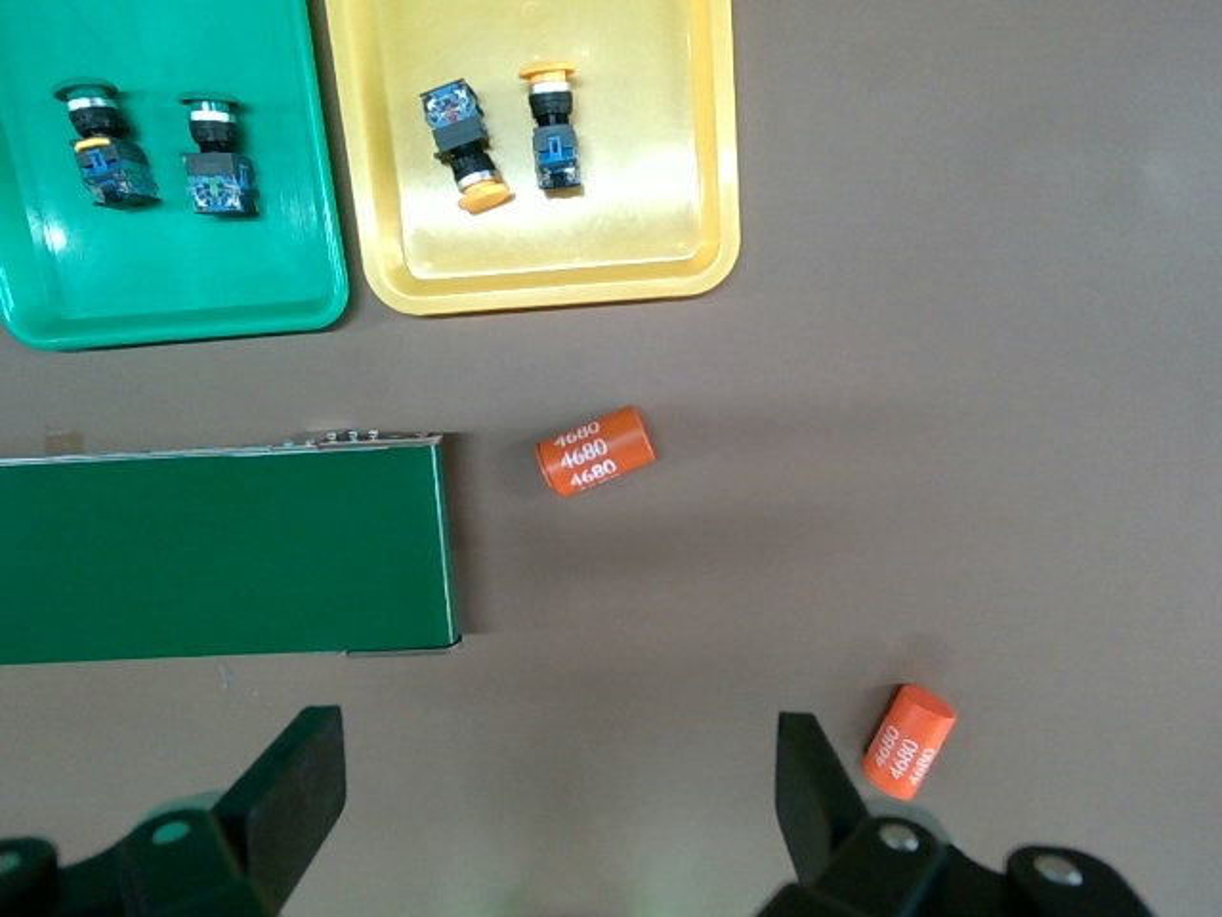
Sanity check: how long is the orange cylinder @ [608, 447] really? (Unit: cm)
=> 7.9
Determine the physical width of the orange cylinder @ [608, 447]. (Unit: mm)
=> 45
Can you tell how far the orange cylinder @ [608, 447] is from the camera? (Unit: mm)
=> 537
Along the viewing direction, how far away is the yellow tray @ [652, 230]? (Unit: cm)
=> 53.7
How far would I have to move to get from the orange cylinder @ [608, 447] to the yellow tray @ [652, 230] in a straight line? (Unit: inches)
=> 6.4
